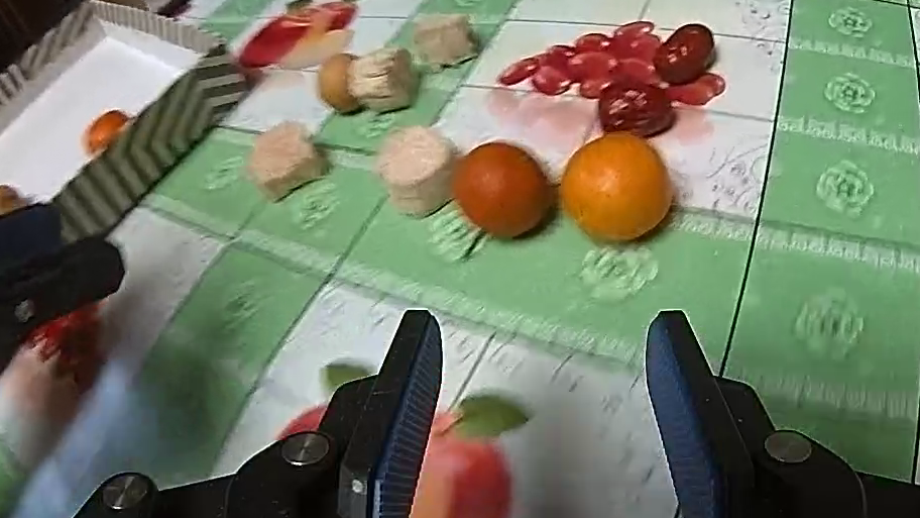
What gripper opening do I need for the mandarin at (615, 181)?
The mandarin at (615, 181) has a width of 3.3 cm.
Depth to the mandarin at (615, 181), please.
The mandarin at (615, 181) lies at roughly 18.1 cm from the camera.
